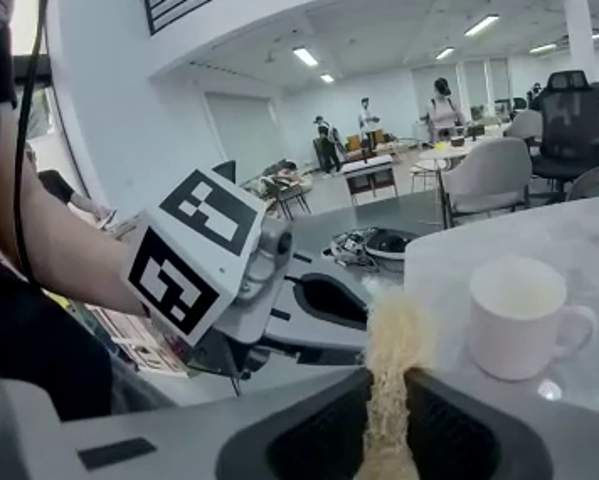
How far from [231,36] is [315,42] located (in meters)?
1.585

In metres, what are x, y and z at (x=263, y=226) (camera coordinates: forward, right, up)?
(0.187, -0.025, 0.009)

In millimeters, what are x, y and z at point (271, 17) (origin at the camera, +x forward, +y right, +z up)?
(2263, -456, 2251)

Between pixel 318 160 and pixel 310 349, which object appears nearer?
pixel 310 349

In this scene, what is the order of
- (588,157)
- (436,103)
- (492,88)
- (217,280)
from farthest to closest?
(492,88) → (436,103) → (588,157) → (217,280)

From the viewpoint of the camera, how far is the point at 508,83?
11.471 feet

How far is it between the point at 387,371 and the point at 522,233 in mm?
421

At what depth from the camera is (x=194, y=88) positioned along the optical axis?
357.2 cm

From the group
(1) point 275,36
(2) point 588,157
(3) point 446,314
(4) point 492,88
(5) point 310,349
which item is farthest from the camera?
(4) point 492,88

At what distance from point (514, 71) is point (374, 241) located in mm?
5210

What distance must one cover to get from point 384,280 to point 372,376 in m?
1.499

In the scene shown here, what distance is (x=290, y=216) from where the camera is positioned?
3.913 m

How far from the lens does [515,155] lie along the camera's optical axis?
804 millimetres

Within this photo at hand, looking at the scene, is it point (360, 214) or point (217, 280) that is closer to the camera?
point (217, 280)

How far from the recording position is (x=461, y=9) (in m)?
2.300

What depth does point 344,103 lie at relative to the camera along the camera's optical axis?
16.175 ft

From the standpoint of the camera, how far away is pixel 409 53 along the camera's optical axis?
4.091 meters

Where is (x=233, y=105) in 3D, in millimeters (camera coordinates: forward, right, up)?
(4435, -1280, 2334)

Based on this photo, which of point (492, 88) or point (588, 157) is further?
point (492, 88)

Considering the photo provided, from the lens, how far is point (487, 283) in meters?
0.172

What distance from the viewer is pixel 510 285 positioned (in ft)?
0.515

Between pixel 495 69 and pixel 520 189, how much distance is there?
195.86 inches

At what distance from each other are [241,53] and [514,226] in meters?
4.315
